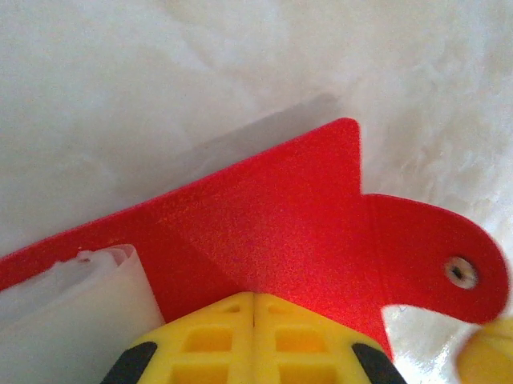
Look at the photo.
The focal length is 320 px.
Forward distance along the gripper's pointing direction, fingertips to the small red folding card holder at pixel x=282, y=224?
It's 1.2 cm.

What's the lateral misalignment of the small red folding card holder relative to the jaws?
Just about 0.8 cm right.

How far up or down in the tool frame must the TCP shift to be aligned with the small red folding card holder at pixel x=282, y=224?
Move 2.2 cm up.

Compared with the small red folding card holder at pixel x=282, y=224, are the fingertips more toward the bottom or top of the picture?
The fingertips are nearer the bottom of the picture than the small red folding card holder at pixel x=282, y=224.

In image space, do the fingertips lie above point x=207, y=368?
Yes.

